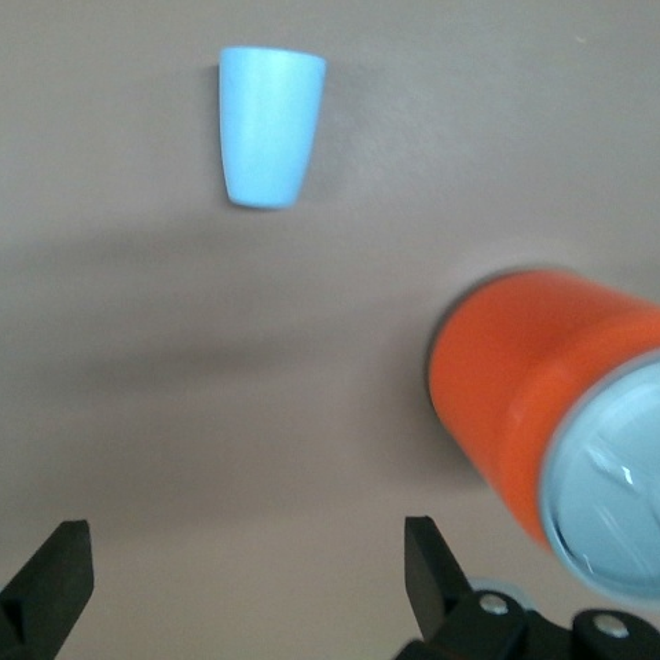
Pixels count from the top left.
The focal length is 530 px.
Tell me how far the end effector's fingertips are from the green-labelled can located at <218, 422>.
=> I can't answer that: there isn't a green-labelled can in the photo.
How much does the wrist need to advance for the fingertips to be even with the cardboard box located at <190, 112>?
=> I can't spot any cardboard box.
